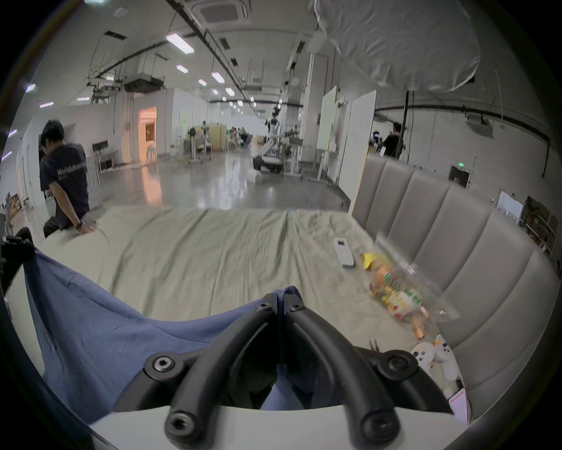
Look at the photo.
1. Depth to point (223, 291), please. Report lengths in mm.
387 millimetres
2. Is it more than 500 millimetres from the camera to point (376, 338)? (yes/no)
no
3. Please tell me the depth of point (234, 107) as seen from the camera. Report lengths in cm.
543 centimetres
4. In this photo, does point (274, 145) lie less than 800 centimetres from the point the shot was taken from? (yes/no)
yes
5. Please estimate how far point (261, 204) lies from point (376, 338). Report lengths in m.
2.00 metres
